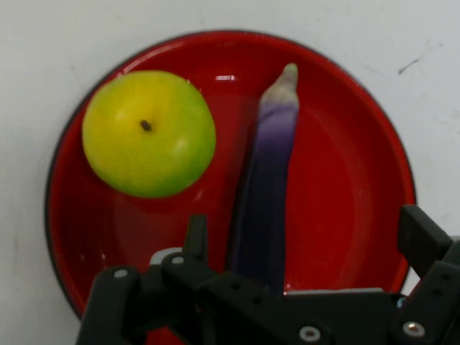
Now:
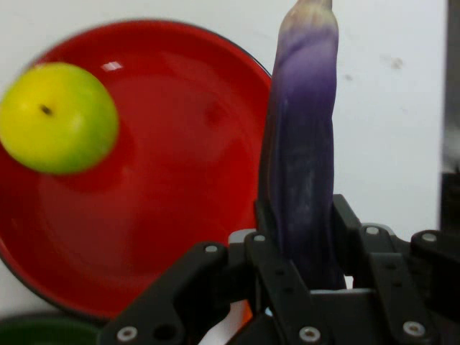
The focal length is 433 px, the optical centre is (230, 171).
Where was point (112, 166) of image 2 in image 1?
[194, 191]
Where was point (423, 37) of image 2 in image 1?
out of view
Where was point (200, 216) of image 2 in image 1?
[289, 266]
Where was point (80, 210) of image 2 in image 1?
[153, 237]
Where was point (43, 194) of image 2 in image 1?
[114, 213]
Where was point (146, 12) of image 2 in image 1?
[252, 17]
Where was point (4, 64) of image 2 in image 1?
[84, 53]
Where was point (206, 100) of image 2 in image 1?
[310, 130]
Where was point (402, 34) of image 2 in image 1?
out of view
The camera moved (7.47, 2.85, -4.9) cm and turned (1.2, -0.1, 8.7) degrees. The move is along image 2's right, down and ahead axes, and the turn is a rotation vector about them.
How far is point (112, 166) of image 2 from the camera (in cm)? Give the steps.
Match in image 1: (194, 191)
Lens distortion: small
With the camera's turn undone = (194, 191) rotated by (-1.2, 0.1, -8.7) degrees = (199, 205)
Disparity in x = 199 − 112 = 87 px
Pixels from centre = 199 − 230 = -31 px
Depth = (focal length × move right − pixels from centre × move ahead) ÷ disparity = (433 × 7.47 − (-31) × (-4.9)) ÷ 87 = (3234.51 − 151.9) ÷ 87 = 3082.61 ÷ 87 = 35.4 cm
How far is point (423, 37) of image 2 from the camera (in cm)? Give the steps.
Match in image 1: out of view, so can't triangulate
Depth ≈ 39.9 cm
